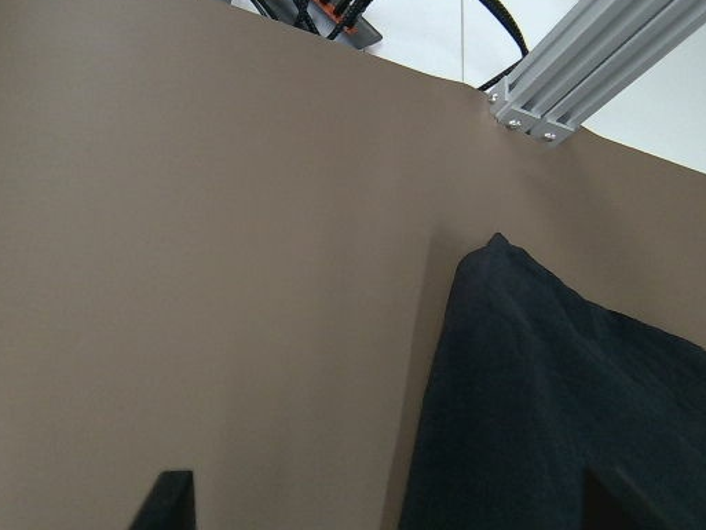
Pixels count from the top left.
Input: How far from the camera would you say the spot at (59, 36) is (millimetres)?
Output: 357 millimetres.
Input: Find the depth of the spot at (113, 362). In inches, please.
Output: 12.2 inches.
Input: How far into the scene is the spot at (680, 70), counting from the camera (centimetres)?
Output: 73.0 centimetres.
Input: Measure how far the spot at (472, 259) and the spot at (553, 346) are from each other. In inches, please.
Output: 2.9 inches.
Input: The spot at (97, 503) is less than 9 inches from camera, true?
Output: No.
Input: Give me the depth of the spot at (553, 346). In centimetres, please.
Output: 40.7 centimetres.
